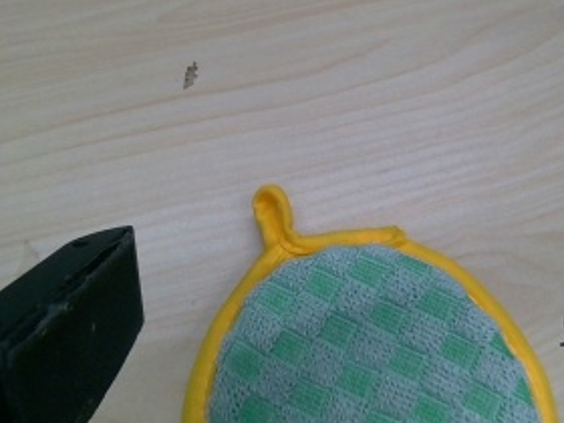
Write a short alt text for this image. A checked green and grey pot holder with yellow trim lies on a light wood-grain surface.
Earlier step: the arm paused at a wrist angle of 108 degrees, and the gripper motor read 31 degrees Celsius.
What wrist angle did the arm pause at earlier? The arm paused at a wrist angle of 108 degrees.
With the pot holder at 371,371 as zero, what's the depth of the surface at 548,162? 57 mm
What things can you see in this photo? A round cloth pad with a hanging loop, a pale wood-grain surface and a dark blocky shape at the left edge.
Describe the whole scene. The camera looks down at a light wood-grain surface with a small dark mark near the top. A round green and grey checked pad with a yellow border and loop lies at the bottom, partly cut off by the frame. A dark, blocky shape, possibly part of the gripper, shows at the lower left.
